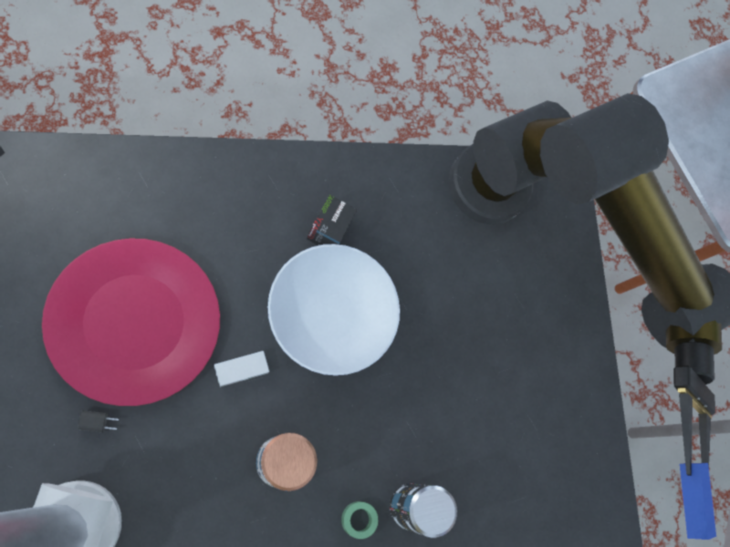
Please determine how far apart the can at pixel (423, 509) and the block at pixel (698, 502) are. Round it.

That's roughly 40 cm.

What distance is the can at pixel (423, 509) from the camera at? Round it.

Estimated at 97 cm.

Depth of the block at pixel (698, 502) from the viewer? Round it.

Its depth is about 104 cm.

Tell me the distance between the camera and the box at pixel (331, 222). Round it.

The box at pixel (331, 222) sits about 111 cm away.

Compute the depth of the plate at pixel (130, 322) in camera coordinates. Round it.

Roughly 107 cm.

I'd like the distance from the camera to the spot at (599, 438). Round it.

118 cm or so.

